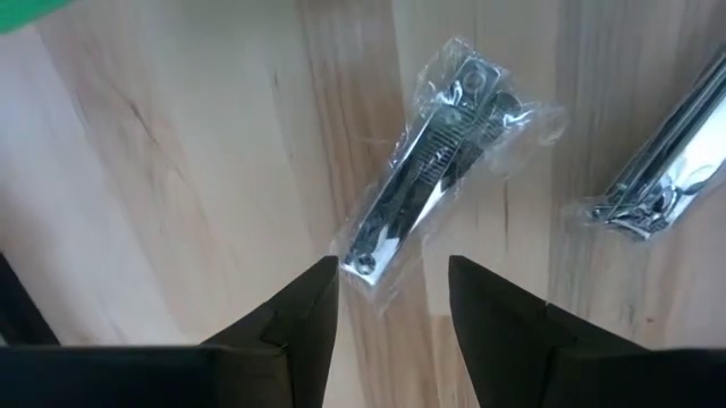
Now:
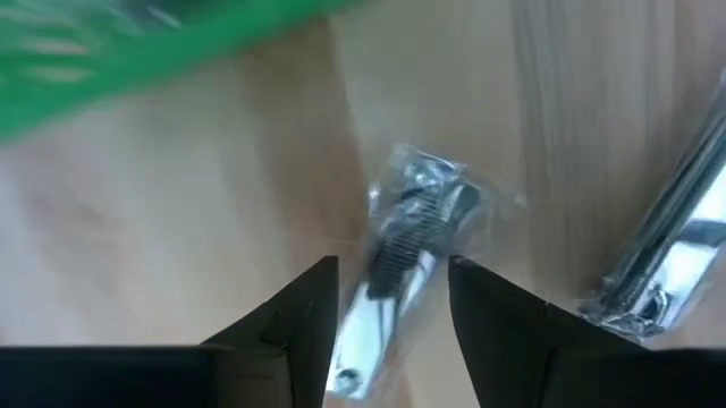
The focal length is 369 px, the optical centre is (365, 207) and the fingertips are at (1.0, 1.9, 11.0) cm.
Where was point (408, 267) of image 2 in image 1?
[440, 167]
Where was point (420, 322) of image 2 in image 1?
[444, 218]
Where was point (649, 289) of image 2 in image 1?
[659, 187]
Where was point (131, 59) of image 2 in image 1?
out of view
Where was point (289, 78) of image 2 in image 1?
out of view
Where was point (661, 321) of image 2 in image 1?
[669, 214]
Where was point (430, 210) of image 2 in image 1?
[470, 107]
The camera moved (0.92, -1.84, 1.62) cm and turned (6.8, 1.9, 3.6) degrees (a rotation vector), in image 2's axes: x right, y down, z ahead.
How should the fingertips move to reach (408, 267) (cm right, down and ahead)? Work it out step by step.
Same point in image 1: (440, 167)
Lens distortion: small
Corrected for the turn = (440, 167) rotated by (-6.8, -1.9, -3.6) degrees = (426, 207)
Shift in y = 207 - 267 = -60 px
Pixels from centre = 207 - 207 = 0 px
Depth = (focal length × move down - pixels from centre × move ahead) / shift = (369 × (-1.84) - 0 × 1.62) / (-60) = (-678.96 - 0) / (-60) = -678.96 / (-60) = 11.3 cm
Right of the camera = (x - centre x) × depth / focal length = (408 - 365) × 11.3 / 369 = 1.3 cm
Down from the camera = (y - centre y) × depth / focal length = (267 - 207) × 11.3 / 369 = 1.8 cm
Offset = (right, down, depth) - fingertips = (1.3, 1.8, 11.3) - (1.0, 1.9, 11.0) = (0.3, -0.1, 0.3) cm
Between the fingers? yes
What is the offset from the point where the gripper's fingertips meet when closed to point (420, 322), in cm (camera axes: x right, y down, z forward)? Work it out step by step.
Same point in image 1: (444, 218)
Lens distortion: small
Corrected for the turn = (444, 218) rotated by (-6.8, -1.9, -3.6) degrees = (434, 257)
Shift in y = 257 - 322 = -65 px
Pixels from centre = 257 - 207 = 50 px
Depth = (focal length × move down - pixels from centre × move ahead) / shift = (369 × (-1.84) - 50 × 1.62) / (-65) = (-678.96 - 81) / (-65) = -759.96 / (-65) = 11.7 cm
Right of the camera = (x - centre x) × depth / focal length = (420 - 365) × 11.7 / 369 = 1.7 cm
Down from the camera = (y - centre y) × depth / focal length = (322 - 207) × 11.7 / 369 = 3.6 cm
Offset = (right, down, depth) - fingertips = (1.7, 3.6, 11.7) - (1.0, 1.9, 11.0) = (0.7, 1.7, 0.7) cm
Between the fingers? no
